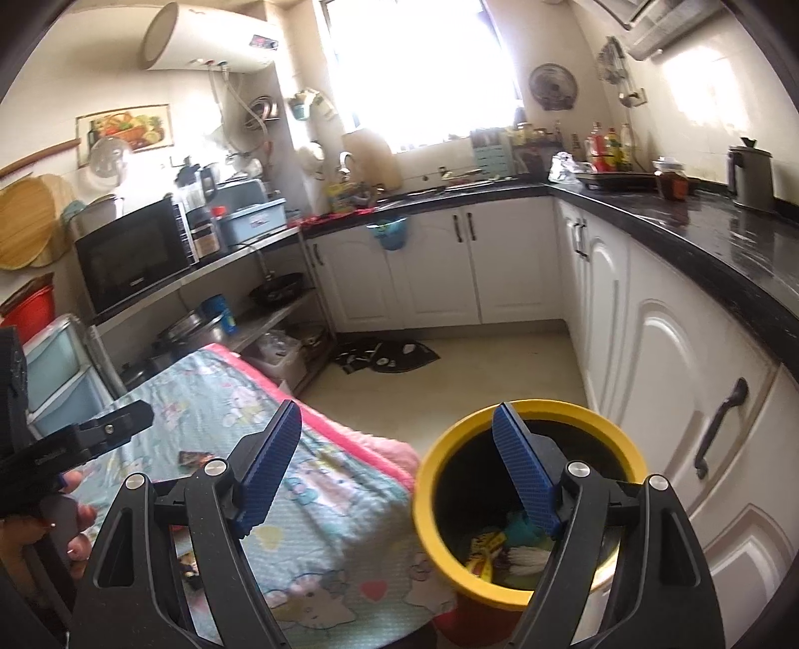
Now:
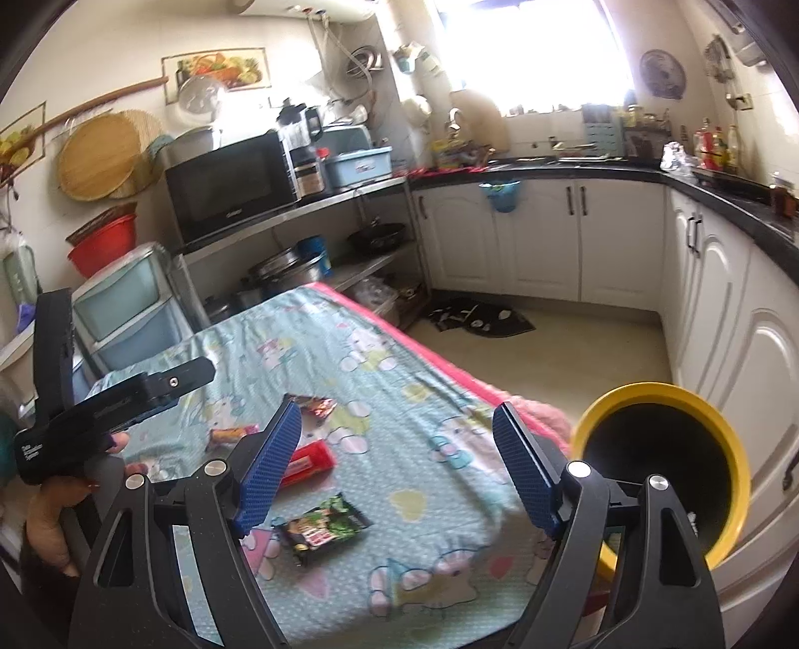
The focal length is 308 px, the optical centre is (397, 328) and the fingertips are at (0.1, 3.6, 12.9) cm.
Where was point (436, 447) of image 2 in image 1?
[290, 487]
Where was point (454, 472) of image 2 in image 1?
[303, 507]
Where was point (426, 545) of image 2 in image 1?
[282, 570]
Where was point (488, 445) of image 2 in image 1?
[331, 482]
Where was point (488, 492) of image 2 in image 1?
[328, 524]
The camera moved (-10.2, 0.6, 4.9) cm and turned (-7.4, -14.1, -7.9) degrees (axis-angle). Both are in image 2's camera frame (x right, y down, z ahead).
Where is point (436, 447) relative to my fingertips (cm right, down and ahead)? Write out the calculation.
Same point in image 1: (290, 487)
Lens distortion: too large to triangulate
Depth ~ 29.1 cm
Right of the camera ~ 4.0 cm
Down from the camera ~ 11.9 cm
From the fingertips = (right, down, depth) - fingertips = (4.0, 11.9, 29.1) - (0.1, 3.6, 12.9) = (3.9, 8.3, 16.2) cm
Would closing now pinch that exact spot? no
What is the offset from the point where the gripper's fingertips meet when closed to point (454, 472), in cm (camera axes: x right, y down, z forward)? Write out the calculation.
Same point in image 1: (303, 507)
Lens distortion: too large to triangulate
Depth ~ 26.0 cm
Right of the camera ~ 5.3 cm
Down from the camera ~ 13.4 cm
From the fingertips = (right, down, depth) - fingertips = (5.3, 13.4, 26.0) - (0.1, 3.6, 12.9) = (5.2, 9.8, 13.1) cm
Would closing now pinch that exact spot? no
